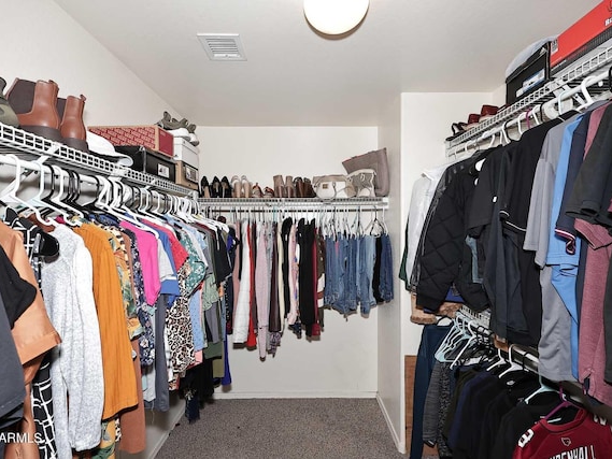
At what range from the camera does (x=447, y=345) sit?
2.06 m

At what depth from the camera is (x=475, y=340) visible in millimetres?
1977

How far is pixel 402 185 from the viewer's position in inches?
95.8

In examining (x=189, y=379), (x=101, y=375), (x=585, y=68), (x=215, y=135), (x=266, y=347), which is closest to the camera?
(x=101, y=375)

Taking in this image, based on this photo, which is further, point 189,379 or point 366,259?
point 366,259

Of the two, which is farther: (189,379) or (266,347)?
(266,347)

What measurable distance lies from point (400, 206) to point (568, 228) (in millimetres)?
1545

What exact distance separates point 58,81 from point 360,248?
210 cm

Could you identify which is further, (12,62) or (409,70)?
(409,70)

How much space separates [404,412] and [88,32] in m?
2.92

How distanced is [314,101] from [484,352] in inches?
78.2

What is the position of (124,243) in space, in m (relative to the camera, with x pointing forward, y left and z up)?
(1.17, 0.62, -0.05)

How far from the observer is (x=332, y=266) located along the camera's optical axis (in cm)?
274

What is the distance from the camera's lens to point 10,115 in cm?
93

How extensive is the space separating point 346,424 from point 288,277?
4.11 feet

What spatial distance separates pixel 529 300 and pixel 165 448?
254cm

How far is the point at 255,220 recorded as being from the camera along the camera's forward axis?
293 cm

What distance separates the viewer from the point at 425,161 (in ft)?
7.96

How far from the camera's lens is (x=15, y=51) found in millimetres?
1296

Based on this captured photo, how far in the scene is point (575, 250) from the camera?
93 centimetres

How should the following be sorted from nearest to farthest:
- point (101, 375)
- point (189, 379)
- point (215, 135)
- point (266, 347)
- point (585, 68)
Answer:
point (101, 375), point (585, 68), point (189, 379), point (266, 347), point (215, 135)

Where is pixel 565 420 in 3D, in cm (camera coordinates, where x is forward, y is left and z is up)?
(134, -101, -75)

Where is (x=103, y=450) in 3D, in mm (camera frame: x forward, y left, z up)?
(1054, 618, -678)
